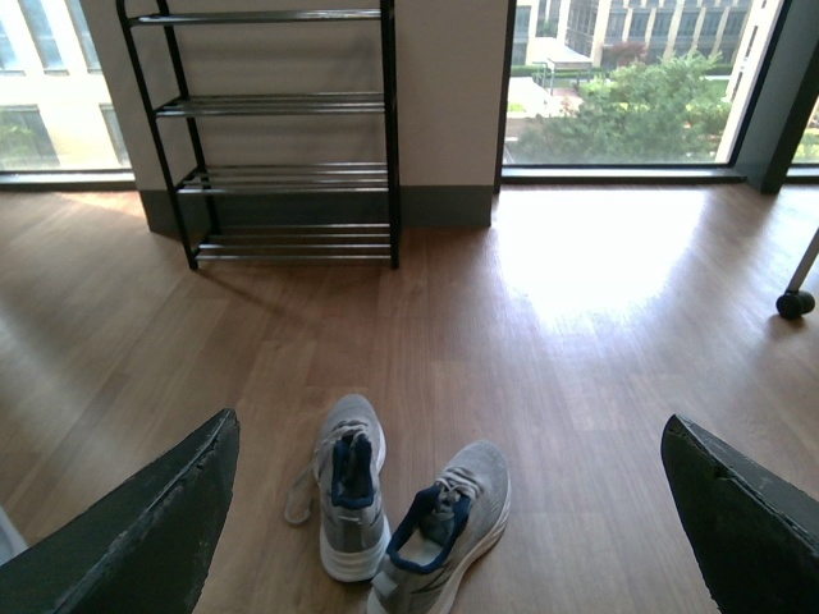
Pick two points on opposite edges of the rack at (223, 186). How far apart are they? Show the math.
Physical span ≈ 56.7 cm
Edges: (151, 134), (395, 133)
Span in pixels = √((395 - 151)² + (134 - 133)²) = 244 px
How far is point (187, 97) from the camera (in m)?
1.19
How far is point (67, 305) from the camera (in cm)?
110.7
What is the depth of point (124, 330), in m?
1.02
